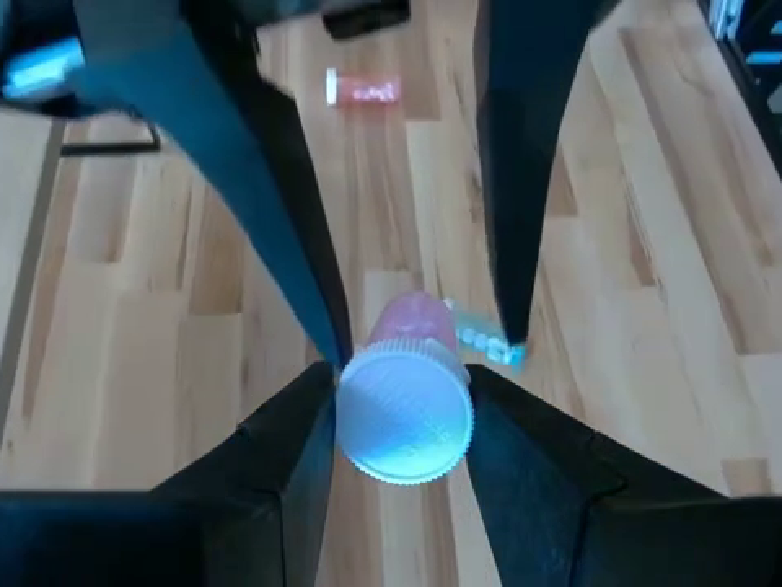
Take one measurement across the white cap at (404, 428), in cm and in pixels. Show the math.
Physical span ~ 2.6 cm
Opposite edges: (404, 339), (404, 483)
Span in pixels = 483 - 339 = 144 px
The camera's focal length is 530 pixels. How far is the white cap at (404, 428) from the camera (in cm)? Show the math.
Distance = focal length * physical span / span in pixels = 530 * 2.6 / 144 = 9.6 cm
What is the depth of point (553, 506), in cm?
6.9
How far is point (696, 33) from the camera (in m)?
0.511
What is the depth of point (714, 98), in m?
0.477
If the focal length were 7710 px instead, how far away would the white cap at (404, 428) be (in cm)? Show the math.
Distance = focal length * physical span / span in pixels = 7710 * 2.6 / 144 = 139.2 cm
